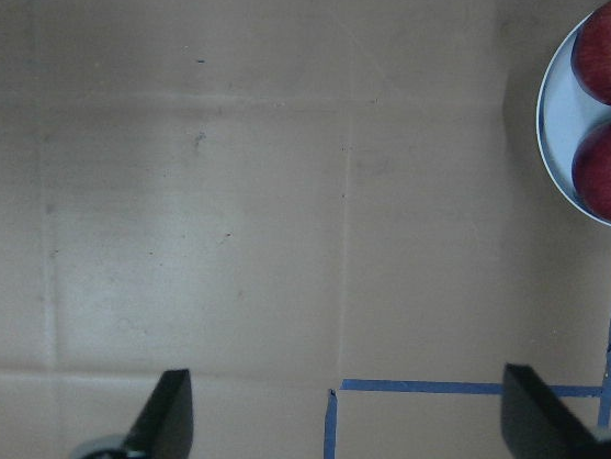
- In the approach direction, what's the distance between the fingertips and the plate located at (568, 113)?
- Around 24.2 cm
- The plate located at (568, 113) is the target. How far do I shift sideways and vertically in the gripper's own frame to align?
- 19.1 cm right and 10.0 cm up
